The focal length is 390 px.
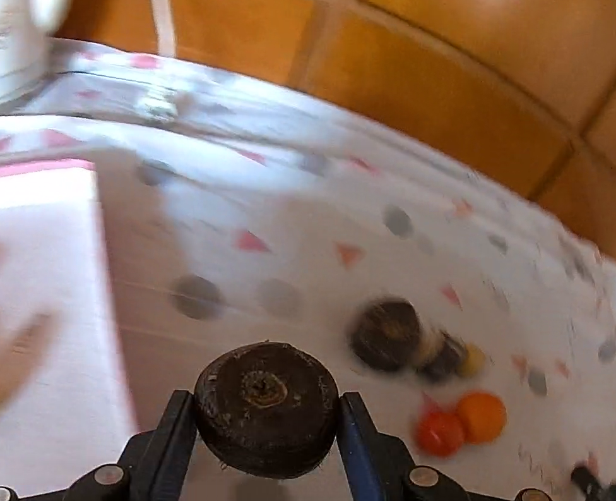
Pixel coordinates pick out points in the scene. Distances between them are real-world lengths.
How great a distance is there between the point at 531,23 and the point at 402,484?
1.657ft

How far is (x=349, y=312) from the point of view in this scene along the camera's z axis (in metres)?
0.26

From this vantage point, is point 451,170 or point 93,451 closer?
point 93,451

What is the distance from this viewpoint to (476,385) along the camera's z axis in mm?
267

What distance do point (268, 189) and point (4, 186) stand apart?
204 millimetres

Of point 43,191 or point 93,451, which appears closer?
point 93,451

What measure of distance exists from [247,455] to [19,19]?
394 millimetres

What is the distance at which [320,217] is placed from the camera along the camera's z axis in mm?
322

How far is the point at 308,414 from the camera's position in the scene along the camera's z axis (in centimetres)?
9.7

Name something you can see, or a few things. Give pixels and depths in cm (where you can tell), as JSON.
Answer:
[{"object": "patterned cloth", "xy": [267, 250], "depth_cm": 27.1}, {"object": "pink-rimmed tray", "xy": [100, 250]}]

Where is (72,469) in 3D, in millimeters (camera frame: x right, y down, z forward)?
(-102, 93, 126)

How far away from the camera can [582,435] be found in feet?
0.92

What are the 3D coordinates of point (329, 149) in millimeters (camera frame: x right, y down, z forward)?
(24, -106, 398)

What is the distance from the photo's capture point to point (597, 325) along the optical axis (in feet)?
1.18

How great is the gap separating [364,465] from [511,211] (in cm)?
51.9

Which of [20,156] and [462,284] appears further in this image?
[462,284]

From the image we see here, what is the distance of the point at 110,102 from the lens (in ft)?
1.10

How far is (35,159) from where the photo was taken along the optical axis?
0.24m
